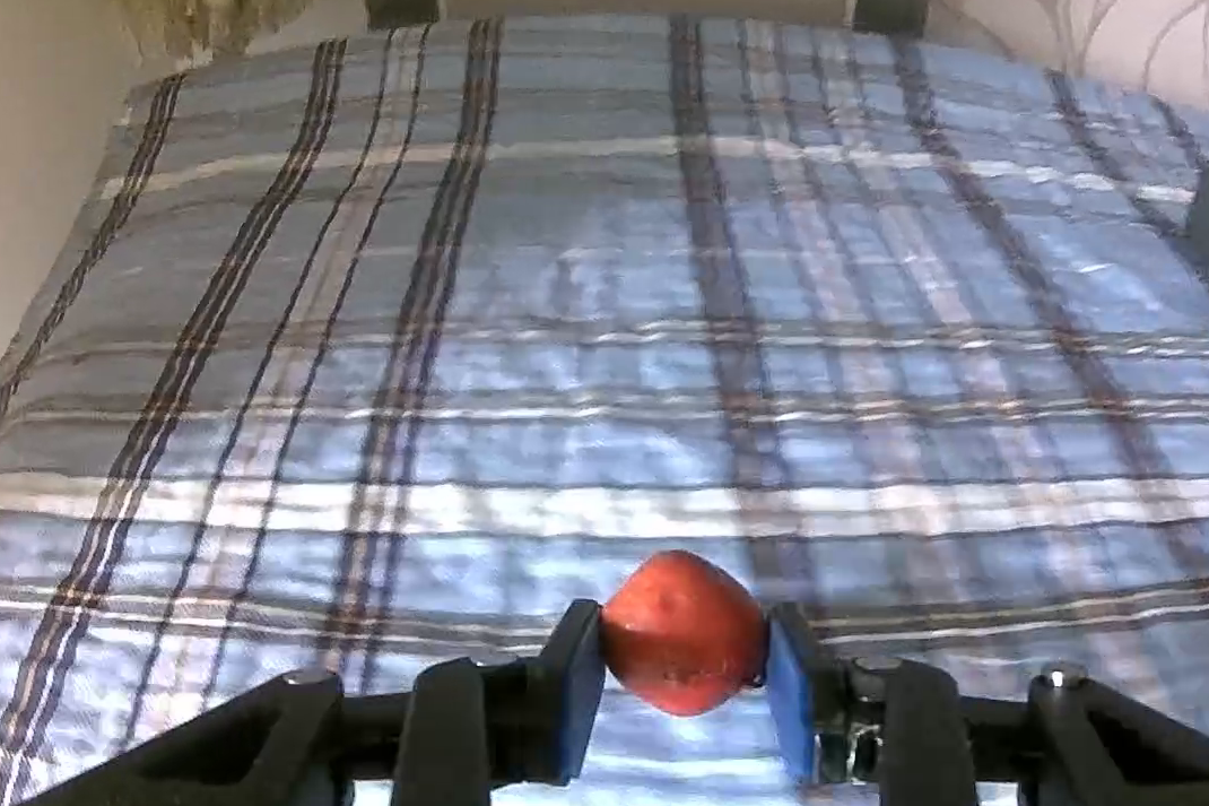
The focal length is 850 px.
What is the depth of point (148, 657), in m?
0.175
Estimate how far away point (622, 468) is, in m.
0.235
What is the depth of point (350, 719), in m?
0.089
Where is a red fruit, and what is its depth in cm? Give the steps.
Pixel: (685, 632)
Endpoints: (625, 583), (740, 687)
Size in the image = √((740 - 625)² + (687 - 583)²) = 155 px
Real size ≈ 2.7 cm
Distance from the camera = focal length × real size / size in the image = 850 × 2.7 / 155 = 14.8 cm
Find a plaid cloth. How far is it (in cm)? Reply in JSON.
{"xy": [396, 336], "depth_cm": 27.4}
